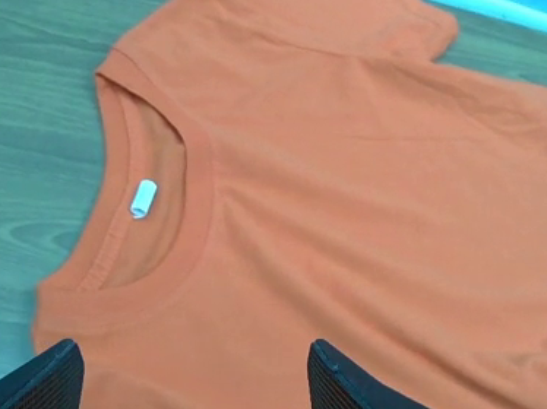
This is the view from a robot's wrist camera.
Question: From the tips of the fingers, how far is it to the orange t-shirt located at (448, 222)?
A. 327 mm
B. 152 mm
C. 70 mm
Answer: A

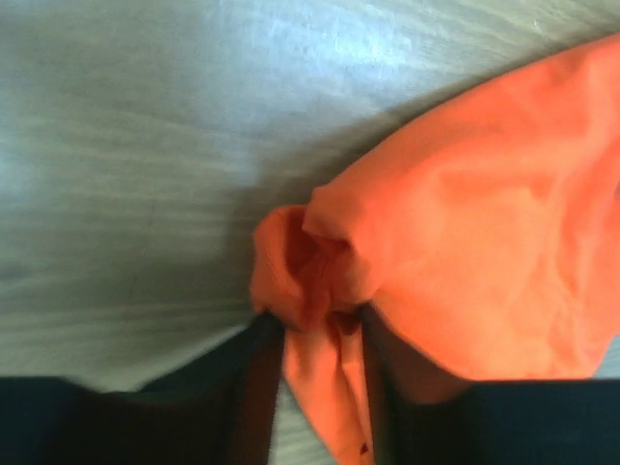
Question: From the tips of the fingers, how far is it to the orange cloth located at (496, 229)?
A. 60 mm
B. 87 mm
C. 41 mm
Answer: B

